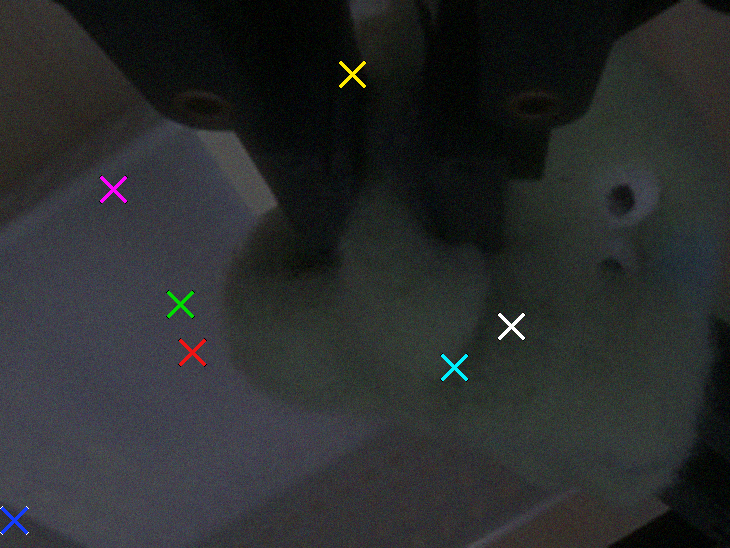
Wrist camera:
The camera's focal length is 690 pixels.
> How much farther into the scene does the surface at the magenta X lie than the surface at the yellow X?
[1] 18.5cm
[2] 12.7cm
[1]
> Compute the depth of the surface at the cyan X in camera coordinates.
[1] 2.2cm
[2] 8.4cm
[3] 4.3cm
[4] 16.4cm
[2]
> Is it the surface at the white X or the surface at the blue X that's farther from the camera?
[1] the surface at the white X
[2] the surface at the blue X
[2]
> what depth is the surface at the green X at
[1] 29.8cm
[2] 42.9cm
[1]
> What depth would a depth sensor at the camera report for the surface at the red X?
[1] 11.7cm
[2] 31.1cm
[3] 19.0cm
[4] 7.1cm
[2]
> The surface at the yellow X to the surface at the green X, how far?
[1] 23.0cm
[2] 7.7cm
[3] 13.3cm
[1]
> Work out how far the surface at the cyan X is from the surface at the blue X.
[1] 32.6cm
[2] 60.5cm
[1]
